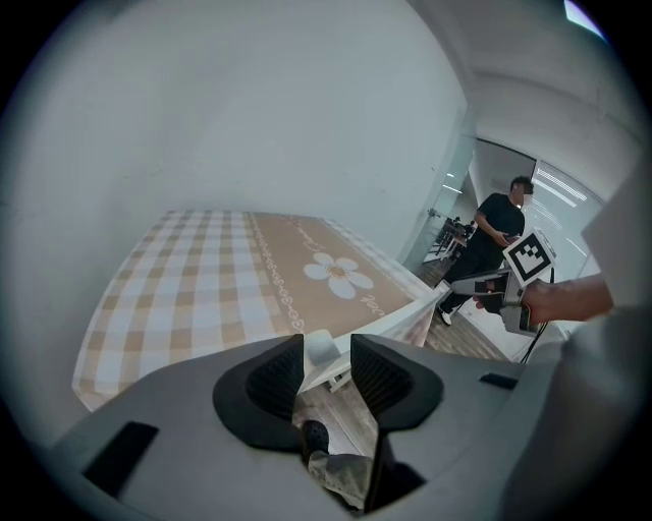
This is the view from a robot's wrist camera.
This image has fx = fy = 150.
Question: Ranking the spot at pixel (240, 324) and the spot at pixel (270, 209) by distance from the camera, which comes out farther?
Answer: the spot at pixel (270, 209)

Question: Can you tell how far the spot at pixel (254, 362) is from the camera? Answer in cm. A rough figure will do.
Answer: 6 cm

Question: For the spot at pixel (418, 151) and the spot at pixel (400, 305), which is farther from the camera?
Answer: the spot at pixel (418, 151)

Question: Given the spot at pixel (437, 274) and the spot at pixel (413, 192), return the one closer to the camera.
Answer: the spot at pixel (413, 192)

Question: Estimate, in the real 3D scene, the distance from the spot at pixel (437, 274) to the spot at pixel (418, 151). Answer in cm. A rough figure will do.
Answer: 254 cm

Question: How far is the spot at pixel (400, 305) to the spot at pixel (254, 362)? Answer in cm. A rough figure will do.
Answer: 35 cm

